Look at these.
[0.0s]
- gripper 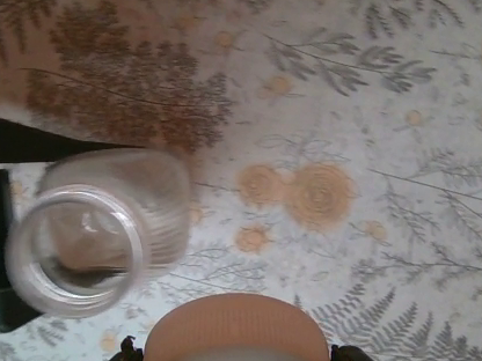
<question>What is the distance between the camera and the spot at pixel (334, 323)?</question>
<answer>About 12.4 inches.</answer>
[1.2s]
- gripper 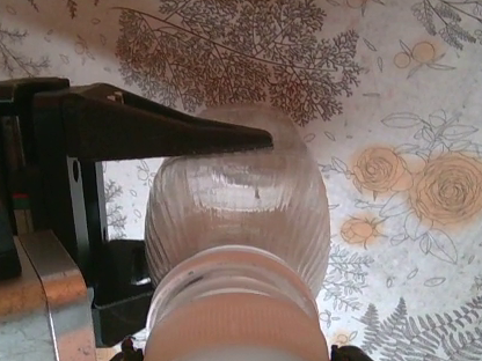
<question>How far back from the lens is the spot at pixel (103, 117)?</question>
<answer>About 5.8 inches.</answer>
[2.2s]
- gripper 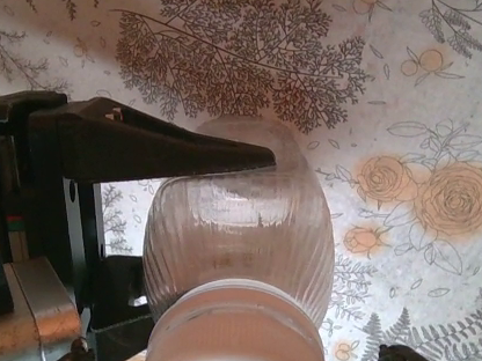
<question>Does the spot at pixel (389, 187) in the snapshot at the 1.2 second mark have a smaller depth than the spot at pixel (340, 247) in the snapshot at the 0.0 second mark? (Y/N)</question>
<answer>Y.</answer>
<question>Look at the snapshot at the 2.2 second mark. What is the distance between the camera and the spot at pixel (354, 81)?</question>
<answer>About 10.1 inches.</answer>
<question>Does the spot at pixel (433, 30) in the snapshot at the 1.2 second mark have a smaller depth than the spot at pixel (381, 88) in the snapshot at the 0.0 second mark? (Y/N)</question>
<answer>Y.</answer>
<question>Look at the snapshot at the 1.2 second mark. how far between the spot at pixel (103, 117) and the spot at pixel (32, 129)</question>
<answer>About 0.9 inches.</answer>
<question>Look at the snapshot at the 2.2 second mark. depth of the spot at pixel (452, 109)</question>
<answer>About 9.6 inches.</answer>
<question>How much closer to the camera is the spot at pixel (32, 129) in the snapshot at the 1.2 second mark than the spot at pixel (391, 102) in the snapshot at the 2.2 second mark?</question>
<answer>4.2 inches.</answer>
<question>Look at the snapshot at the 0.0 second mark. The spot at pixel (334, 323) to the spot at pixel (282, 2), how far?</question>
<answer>About 8.6 inches.</answer>
